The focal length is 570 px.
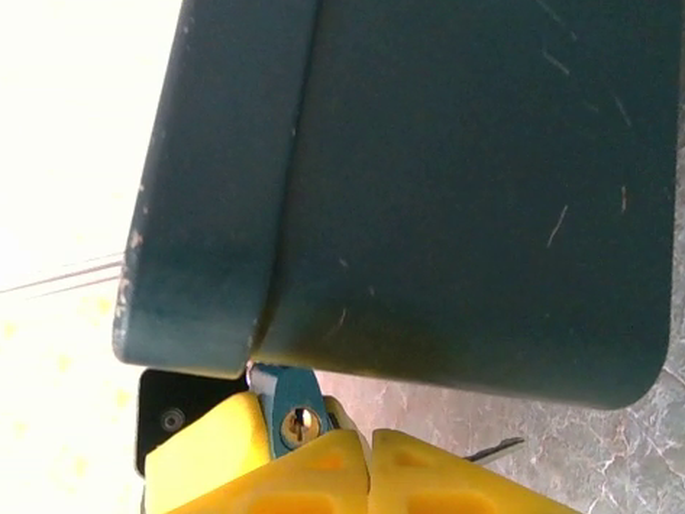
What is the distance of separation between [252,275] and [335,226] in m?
0.013

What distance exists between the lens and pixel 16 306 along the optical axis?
31.93 inches

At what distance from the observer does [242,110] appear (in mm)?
74

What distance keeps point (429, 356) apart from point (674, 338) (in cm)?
9.1

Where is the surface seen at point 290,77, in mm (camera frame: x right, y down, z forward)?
(-7, -24, 76)

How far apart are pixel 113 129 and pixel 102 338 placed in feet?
1.034

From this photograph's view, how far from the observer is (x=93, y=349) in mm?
801

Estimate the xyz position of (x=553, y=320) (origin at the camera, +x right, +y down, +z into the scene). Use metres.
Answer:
(0.031, 0.009, 0.082)

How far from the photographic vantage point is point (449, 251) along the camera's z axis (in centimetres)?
8.0

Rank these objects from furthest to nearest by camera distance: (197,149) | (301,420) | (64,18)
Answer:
(64,18), (301,420), (197,149)

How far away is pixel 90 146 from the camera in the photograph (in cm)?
65.8

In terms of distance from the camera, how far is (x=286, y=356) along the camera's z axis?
80mm

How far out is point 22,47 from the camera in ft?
1.728

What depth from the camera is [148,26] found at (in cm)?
54.9

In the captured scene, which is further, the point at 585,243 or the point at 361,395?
the point at 361,395

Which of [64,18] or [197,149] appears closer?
[197,149]

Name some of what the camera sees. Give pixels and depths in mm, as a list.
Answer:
- padlock (291, 413): 118 mm
- thin silvery key (498, 449): 229 mm

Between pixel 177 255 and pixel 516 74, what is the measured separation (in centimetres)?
5.7
